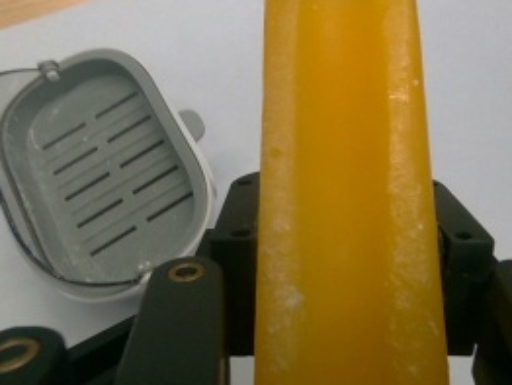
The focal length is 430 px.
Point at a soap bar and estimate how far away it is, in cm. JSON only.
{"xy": [350, 348], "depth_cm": 6.9}
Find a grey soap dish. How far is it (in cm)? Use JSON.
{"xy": [92, 169], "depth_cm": 21.2}
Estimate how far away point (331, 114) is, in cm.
8.0
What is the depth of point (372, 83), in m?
0.082
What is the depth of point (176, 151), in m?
0.200
